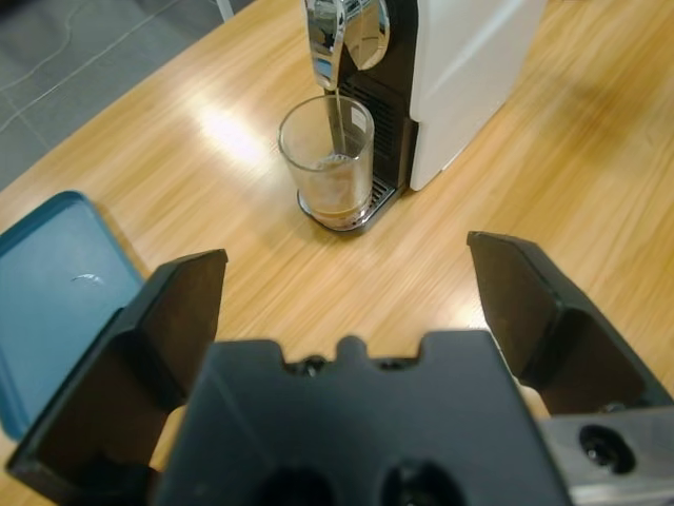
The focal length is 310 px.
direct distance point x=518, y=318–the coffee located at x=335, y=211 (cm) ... 20.6
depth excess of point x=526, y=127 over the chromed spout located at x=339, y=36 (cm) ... 17.4
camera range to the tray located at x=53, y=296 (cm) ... 32.1
